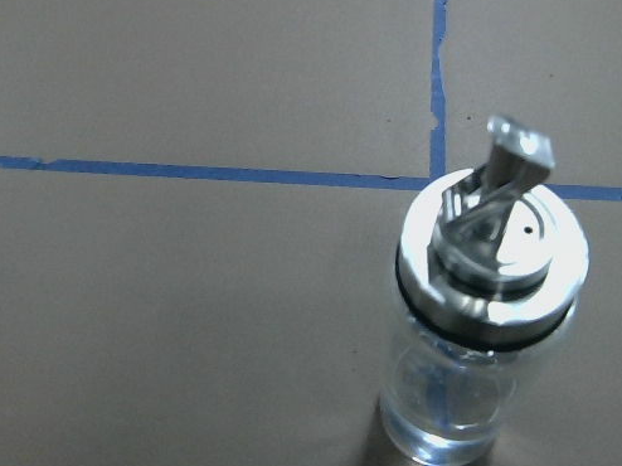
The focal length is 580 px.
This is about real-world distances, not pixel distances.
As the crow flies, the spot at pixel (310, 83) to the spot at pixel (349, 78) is 3 centimetres.
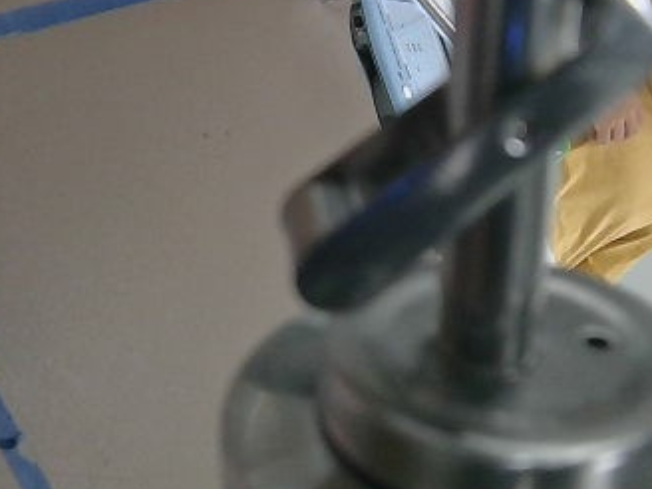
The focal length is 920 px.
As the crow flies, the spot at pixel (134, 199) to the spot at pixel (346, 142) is 22 centimetres.
